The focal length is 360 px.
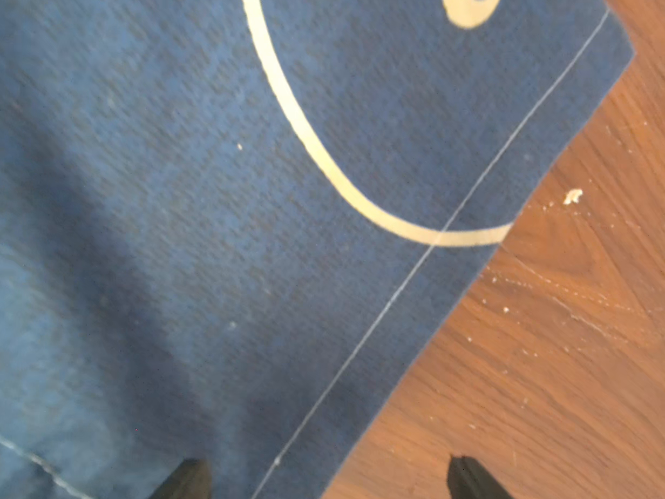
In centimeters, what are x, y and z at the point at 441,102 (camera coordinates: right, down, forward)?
(3.4, -4.3, 12.1)

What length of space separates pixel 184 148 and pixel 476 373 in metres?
0.133

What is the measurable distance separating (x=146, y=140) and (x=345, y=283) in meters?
0.070

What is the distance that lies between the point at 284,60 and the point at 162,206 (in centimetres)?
4.9

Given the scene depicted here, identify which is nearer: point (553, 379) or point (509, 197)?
point (509, 197)

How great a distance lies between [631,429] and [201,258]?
230mm

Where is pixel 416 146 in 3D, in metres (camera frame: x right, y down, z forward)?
(0.026, -0.030, 0.120)

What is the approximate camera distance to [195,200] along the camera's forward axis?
0.313 feet

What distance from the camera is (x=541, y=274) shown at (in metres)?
0.159

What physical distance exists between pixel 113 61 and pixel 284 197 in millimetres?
50

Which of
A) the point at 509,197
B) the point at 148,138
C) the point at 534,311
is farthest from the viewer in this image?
the point at 534,311

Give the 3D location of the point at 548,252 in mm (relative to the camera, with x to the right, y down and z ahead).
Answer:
(89, 2, 159)

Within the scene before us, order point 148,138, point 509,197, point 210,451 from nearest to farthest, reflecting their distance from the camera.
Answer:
point 148,138 < point 210,451 < point 509,197

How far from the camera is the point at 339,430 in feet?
0.418

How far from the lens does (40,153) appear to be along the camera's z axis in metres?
0.077

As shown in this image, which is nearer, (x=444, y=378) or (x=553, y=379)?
(x=444, y=378)

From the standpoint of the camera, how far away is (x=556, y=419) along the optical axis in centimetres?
17.1

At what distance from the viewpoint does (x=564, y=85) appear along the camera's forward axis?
142 mm

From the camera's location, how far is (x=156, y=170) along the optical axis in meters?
0.090

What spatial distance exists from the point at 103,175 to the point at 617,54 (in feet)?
0.597

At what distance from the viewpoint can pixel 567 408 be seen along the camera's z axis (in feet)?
0.572

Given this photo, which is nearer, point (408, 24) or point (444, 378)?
point (408, 24)

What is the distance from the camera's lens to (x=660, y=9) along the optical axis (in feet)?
0.558
